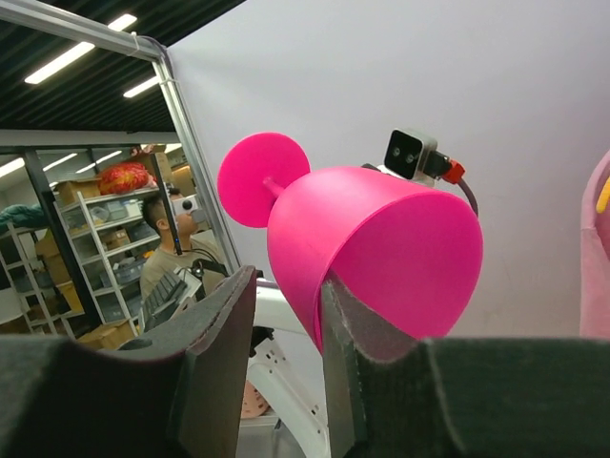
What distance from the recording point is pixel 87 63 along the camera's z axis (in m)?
3.091

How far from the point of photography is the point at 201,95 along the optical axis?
2.728ft

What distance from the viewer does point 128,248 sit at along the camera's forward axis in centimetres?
410.6

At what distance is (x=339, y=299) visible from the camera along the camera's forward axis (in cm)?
10.6

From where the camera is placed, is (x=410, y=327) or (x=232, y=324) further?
(x=410, y=327)

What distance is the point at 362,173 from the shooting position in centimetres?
16.9

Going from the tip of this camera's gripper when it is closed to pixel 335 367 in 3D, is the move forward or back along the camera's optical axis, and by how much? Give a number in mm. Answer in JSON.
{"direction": "back", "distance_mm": 63}

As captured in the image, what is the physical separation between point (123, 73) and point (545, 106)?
12.372ft

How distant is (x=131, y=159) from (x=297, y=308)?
473.4cm

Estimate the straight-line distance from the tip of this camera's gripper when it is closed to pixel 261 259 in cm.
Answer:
72.0

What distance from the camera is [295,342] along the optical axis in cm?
89.1

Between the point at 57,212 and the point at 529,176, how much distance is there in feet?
14.592

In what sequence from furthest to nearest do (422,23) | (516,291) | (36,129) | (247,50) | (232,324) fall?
(36,129) → (247,50) → (516,291) → (422,23) → (232,324)

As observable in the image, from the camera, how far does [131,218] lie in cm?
423.1

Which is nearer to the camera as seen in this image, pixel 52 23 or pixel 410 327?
pixel 410 327

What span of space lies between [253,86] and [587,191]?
62.0 cm

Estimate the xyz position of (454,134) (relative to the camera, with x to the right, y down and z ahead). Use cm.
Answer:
(27.9, -16.9, 67.6)

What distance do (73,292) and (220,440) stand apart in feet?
15.561

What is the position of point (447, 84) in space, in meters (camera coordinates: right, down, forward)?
(0.261, -0.255, 0.661)

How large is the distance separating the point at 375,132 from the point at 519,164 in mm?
265

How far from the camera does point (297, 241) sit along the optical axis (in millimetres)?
151

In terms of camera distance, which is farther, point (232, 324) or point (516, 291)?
point (516, 291)

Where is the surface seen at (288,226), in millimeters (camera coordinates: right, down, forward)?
(-6, 0, 163)

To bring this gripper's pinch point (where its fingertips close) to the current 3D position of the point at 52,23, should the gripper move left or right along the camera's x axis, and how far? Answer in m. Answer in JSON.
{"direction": "left", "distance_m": 0.396}

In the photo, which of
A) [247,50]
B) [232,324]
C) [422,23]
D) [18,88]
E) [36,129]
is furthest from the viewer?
[36,129]

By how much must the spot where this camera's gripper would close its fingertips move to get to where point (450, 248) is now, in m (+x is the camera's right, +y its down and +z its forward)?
(0.068, -0.010, 0.005)

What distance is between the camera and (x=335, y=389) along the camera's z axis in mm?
87
